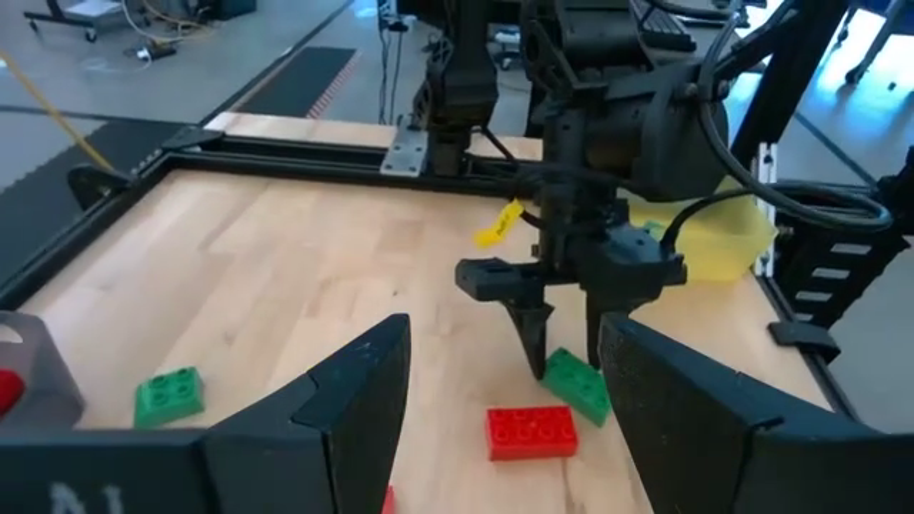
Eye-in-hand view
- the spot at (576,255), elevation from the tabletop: 12.5 centimeters
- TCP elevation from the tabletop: 24.3 centimeters
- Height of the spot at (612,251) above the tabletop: 14.3 centimeters
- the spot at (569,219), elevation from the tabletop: 14.6 centimeters
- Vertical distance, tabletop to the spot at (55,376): 4.4 centimeters
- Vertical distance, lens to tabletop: 32.9 centimeters
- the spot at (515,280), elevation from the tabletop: 10.9 centimeters
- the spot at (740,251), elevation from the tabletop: 4.1 centimeters
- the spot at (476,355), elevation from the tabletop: 0.0 centimeters
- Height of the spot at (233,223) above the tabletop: 0.0 centimeters
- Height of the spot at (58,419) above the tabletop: 1.7 centimeters
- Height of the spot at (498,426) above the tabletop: 1.9 centimeters
